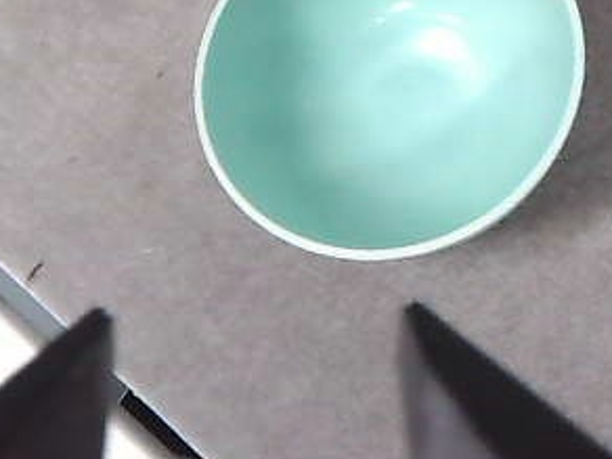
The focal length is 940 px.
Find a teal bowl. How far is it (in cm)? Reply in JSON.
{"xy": [395, 78], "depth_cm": 34.0}
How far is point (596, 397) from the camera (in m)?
0.287
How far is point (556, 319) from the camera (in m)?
0.299
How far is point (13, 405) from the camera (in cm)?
9.4
